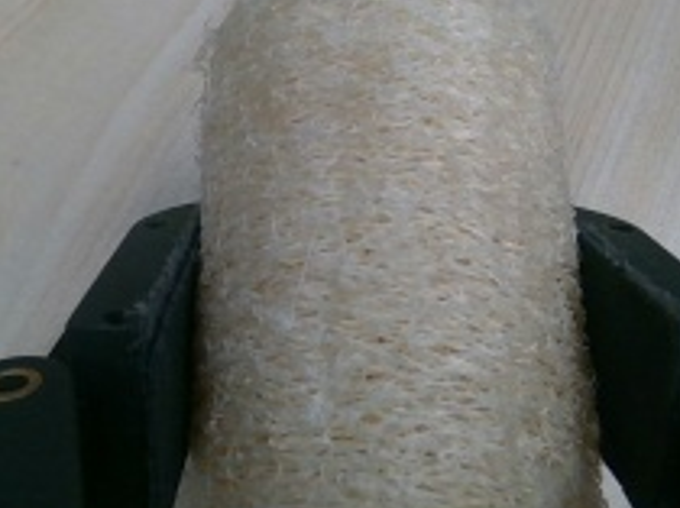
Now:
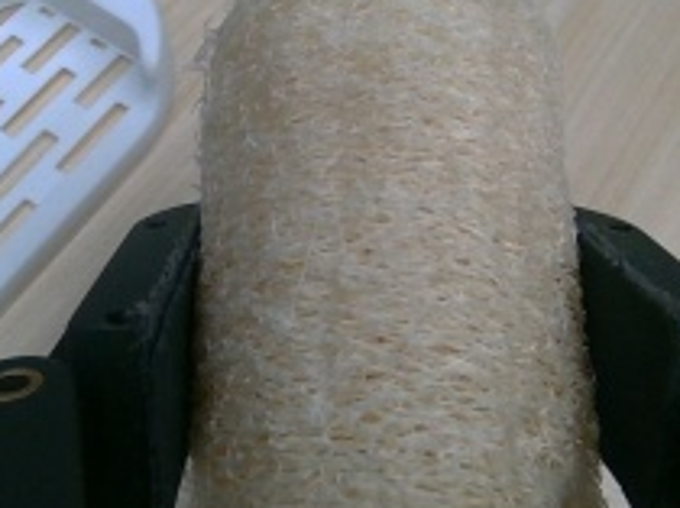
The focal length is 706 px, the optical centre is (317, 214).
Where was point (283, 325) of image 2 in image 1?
moved
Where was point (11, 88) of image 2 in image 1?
out of view
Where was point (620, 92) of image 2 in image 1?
hidden
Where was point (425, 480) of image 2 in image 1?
moved
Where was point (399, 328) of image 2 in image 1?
moved
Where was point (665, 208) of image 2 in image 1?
hidden
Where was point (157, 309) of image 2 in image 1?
on the gripper
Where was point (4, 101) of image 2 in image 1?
out of view
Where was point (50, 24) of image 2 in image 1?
out of view
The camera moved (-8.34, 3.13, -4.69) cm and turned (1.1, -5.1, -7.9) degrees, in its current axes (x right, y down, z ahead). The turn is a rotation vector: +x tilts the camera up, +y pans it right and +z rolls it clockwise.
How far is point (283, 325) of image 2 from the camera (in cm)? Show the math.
Same point in image 1: it moved, so can't triangulate
Depth ~ 6.2 cm
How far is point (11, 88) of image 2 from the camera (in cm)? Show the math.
Same point in image 1: out of view, so can't triangulate
Depth ~ 17.3 cm
